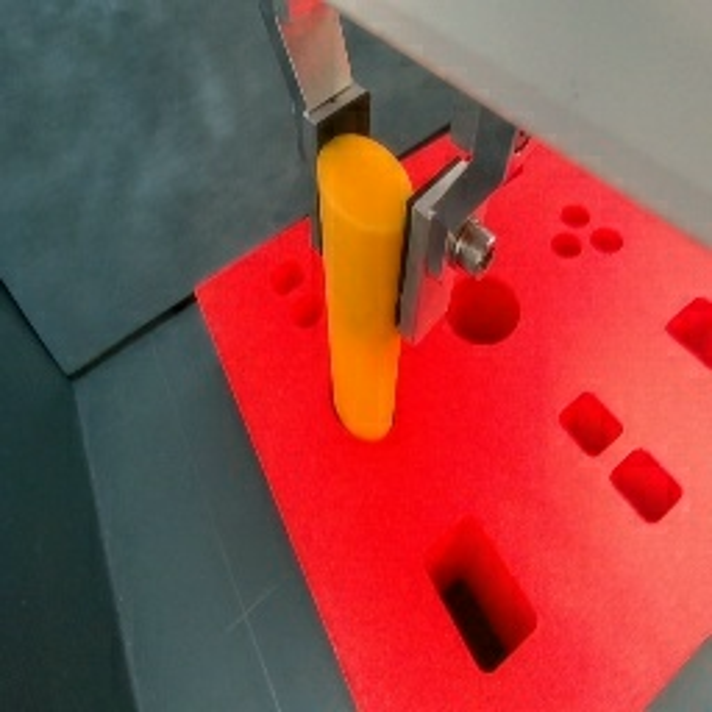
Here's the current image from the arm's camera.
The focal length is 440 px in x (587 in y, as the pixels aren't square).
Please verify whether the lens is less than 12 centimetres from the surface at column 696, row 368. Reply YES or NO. NO.
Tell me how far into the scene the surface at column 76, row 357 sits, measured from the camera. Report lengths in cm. 29.6 centimetres.
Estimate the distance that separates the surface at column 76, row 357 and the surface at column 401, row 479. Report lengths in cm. 24.4 centimetres.
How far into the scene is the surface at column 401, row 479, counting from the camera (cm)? 17.4 centimetres.
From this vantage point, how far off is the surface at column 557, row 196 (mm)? 247 millimetres.
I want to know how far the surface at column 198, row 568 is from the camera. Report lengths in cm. 22.0 centimetres.
